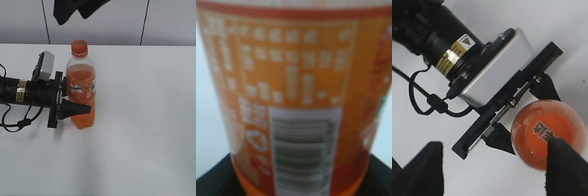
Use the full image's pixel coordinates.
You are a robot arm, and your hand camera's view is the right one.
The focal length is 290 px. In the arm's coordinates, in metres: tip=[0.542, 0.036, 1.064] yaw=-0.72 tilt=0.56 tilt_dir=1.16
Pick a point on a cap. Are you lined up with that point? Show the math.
Cap: pixel (546, 130)
Where the gripper would land: (517, 149)
Gap right in the picture: about 0.021 m
Gap up in the picture: about 0.013 m
Picture right, in the arm's axes = (cos(yaw), sin(yaw)) = (cos(-0.72), sin(-0.72)) = (0.752, -0.659)
Picture up, in the arm's axes = (-sin(yaw), cos(yaw)) = (0.659, 0.752)
Move = gap right * picture right + gap up * picture up = 0.021 * (0.752, -0.659) + 0.013 * (0.659, 0.752) = (0.024, -0.004) m
Goal = tip + move = (0.542, 0.036) + (0.024, -0.004) = (0.566, 0.032) m
Distance to move = sqrt(0.024^2 + (-0.004)^2) = 0.024 m
Lined up (within 0.02 m)? 0.024 >= 0.02, so no
